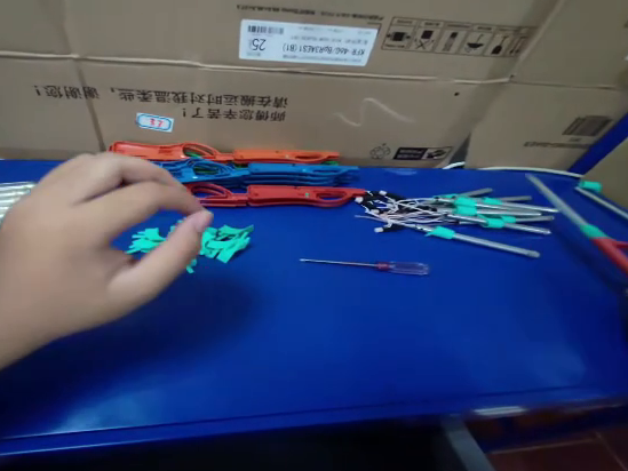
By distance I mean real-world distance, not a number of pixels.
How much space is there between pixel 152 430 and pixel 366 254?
26.1cm

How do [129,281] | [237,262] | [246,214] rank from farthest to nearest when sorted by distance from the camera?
[246,214] → [237,262] → [129,281]

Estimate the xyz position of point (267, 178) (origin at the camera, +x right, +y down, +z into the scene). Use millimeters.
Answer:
(-60, -95, 452)

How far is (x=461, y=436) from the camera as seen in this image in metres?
0.433

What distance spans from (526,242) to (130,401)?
444 mm

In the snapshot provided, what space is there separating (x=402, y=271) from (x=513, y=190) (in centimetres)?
37.6

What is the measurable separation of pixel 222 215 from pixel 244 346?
0.618 feet

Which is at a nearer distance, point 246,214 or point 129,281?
point 129,281

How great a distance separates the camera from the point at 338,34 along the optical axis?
36.3 centimetres

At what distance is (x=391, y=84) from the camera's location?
429mm

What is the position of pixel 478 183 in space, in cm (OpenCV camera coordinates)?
(26.1, -11.4, 62.7)

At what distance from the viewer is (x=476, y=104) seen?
0.505 meters

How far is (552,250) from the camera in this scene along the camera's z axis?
1.526ft

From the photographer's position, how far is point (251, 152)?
476 mm

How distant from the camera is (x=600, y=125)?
59.9cm

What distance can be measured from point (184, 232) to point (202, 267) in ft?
0.537

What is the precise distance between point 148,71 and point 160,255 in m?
0.322

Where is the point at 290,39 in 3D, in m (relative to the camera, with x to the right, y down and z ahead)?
(-0.024, -0.269, 0.354)

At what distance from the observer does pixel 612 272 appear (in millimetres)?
461

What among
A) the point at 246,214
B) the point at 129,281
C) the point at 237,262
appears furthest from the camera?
the point at 246,214

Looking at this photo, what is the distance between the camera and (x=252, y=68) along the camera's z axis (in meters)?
0.376
